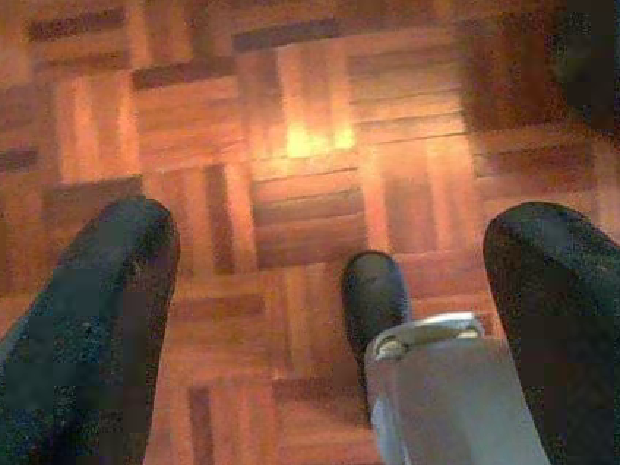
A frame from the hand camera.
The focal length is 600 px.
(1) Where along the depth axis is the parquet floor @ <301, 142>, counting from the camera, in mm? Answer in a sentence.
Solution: Seen from the camera, the parquet floor @ <301, 142> lies at a depth of 665 mm.
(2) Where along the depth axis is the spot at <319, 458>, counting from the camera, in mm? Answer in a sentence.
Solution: Seen from the camera, the spot at <319, 458> lies at a depth of 673 mm.
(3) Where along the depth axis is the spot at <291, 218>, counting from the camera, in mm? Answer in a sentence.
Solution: Seen from the camera, the spot at <291, 218> lies at a depth of 667 mm.
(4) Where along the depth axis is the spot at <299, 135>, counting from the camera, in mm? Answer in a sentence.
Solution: Seen from the camera, the spot at <299, 135> lies at a depth of 666 mm.
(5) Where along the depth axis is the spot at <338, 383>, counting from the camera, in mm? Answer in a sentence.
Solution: Seen from the camera, the spot at <338, 383> lies at a depth of 667 mm.
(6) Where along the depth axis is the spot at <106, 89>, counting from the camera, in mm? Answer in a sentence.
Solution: Seen from the camera, the spot at <106, 89> lies at a depth of 683 mm.
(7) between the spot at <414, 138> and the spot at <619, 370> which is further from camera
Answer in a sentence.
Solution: Of the spot at <414, 138> and the spot at <619, 370>, the camera is farther from the spot at <414, 138>.
